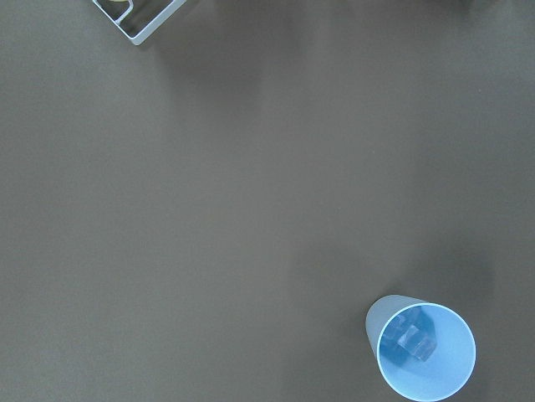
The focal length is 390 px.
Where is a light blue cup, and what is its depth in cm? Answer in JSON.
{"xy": [428, 380], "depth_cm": 32.2}
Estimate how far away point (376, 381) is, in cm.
38.2
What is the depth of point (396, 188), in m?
0.390
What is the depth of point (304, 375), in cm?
38.2
